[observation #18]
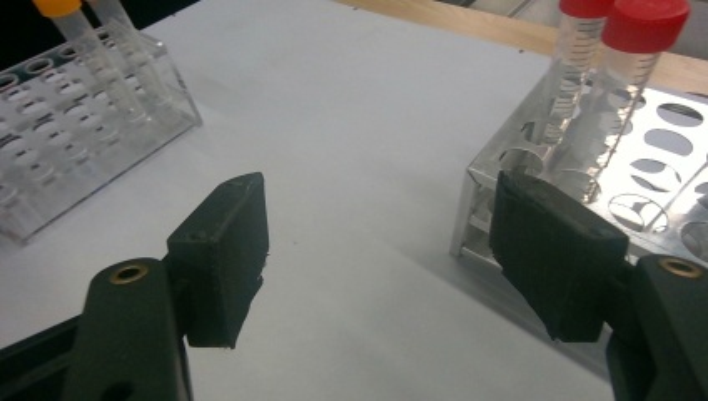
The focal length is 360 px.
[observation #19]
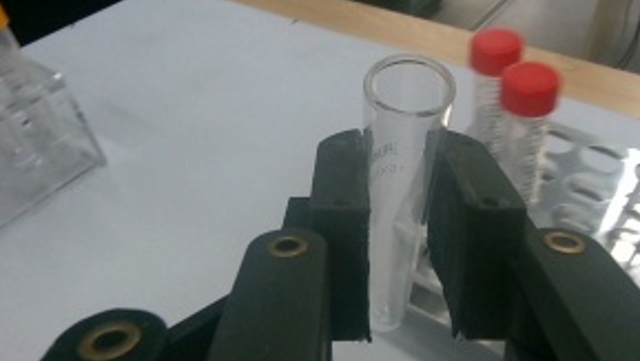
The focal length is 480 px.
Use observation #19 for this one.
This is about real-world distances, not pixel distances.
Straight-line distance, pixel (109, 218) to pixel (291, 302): 28.8 cm.
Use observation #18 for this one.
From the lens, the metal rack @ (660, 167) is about 15.0 cm away.
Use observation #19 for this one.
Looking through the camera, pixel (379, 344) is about 24.0 cm away.
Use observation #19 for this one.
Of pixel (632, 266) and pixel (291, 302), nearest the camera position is pixel (291, 302).
